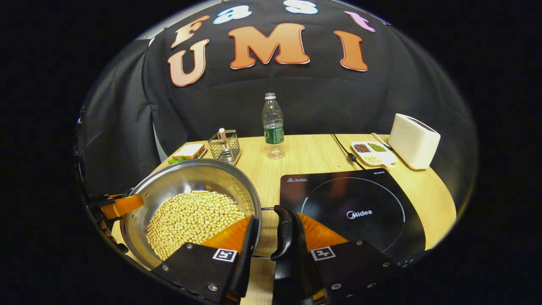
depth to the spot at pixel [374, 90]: 46.7 centimetres.
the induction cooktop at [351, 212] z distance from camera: 18.2 centimetres.
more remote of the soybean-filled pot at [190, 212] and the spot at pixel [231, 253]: The soybean-filled pot at [190, 212].
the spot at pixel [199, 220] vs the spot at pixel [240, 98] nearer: The spot at pixel [199, 220].
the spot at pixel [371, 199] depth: 19.1 centimetres.
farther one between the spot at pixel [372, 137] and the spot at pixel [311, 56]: The spot at pixel [372, 137].
